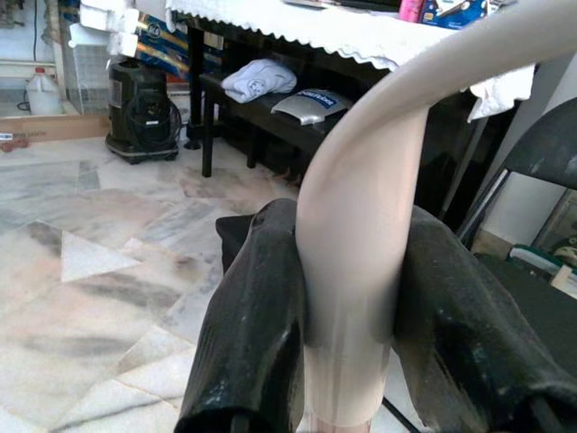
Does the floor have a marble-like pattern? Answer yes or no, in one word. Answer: Yes
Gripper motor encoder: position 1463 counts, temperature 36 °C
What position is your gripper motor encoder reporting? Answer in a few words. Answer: 1463 counts
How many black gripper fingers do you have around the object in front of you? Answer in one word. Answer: Two
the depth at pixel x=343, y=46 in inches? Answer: Roughly 39.2 inches.
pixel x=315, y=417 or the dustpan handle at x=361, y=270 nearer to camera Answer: The dustpan handle at x=361, y=270.
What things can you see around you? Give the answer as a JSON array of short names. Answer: ["cream curved object", "black gripper fingers", "table with white cloth", "black bench", "folded white cloth", "black machine", "white jug", "black chair", "marble floor"]
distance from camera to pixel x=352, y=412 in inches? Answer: Roughly 3.6 inches.
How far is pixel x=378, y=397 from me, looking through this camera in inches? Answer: Roughly 3.6 inches.
